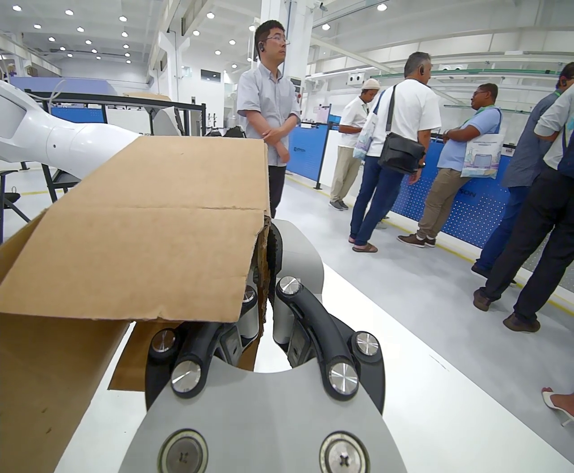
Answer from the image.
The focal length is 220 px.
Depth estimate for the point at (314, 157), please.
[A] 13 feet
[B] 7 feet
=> [A]
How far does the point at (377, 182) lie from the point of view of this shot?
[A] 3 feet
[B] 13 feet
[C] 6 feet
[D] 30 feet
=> [C]
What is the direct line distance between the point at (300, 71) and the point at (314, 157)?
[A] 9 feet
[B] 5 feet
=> [B]
